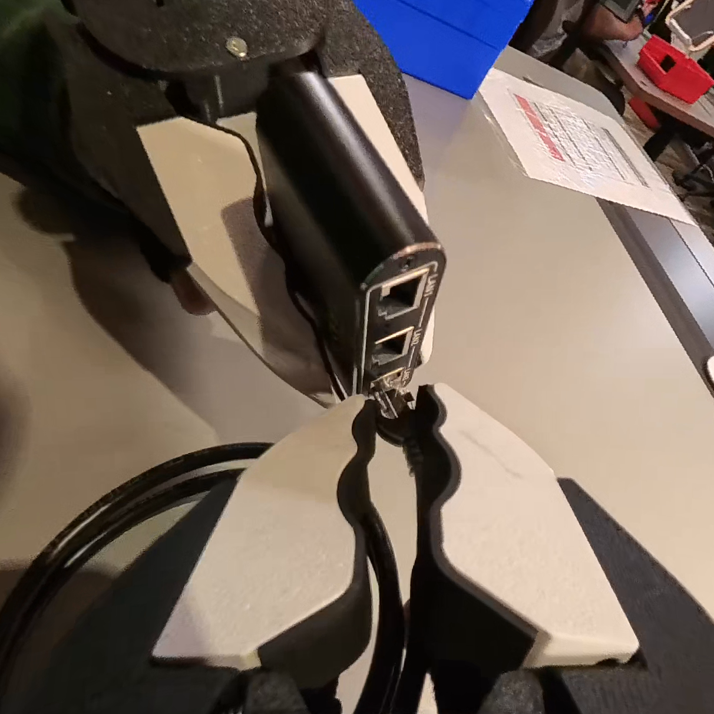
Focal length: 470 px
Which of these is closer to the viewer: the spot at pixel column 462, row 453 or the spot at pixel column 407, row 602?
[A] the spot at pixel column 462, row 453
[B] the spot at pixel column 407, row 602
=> [A] the spot at pixel column 462, row 453
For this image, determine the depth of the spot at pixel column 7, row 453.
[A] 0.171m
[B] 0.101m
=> [A] 0.171m
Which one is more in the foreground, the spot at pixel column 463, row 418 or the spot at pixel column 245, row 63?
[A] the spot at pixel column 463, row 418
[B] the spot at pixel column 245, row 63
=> [A] the spot at pixel column 463, row 418
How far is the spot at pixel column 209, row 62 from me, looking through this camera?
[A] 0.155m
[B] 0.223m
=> [A] 0.155m
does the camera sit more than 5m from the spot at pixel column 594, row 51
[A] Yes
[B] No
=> [B] No
